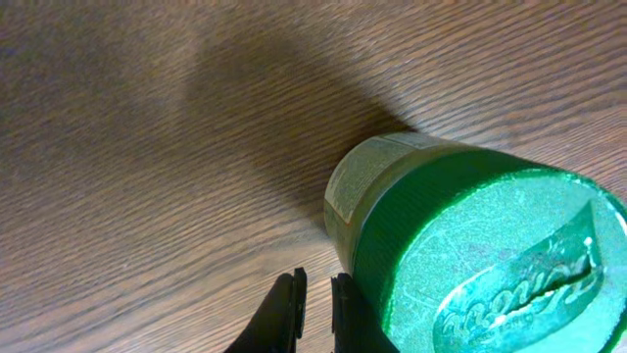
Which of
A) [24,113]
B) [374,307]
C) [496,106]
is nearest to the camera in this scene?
[374,307]

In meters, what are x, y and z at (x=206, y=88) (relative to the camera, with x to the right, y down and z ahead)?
(-0.045, -0.037, 0.136)

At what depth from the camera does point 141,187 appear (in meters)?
0.14

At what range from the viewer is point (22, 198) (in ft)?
0.45

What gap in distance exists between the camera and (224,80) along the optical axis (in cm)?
13.6

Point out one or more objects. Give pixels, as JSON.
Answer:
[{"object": "green-capped bottle", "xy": [470, 244]}]

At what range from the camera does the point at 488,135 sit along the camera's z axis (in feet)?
0.51

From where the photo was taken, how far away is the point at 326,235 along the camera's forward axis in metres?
0.16

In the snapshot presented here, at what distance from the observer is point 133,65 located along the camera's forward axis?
0.429ft

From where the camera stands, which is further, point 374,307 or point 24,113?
point 24,113

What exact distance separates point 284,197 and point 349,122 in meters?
0.05

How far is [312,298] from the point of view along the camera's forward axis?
0.16 m

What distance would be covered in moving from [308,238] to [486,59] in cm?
11.9

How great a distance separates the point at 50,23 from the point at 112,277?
0.11 m

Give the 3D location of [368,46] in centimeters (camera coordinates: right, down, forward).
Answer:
(2.6, -5.7, 13.9)

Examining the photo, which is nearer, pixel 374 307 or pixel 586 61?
pixel 374 307

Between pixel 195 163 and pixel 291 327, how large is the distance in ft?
0.30

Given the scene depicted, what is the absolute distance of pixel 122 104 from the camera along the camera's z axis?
0.13 meters
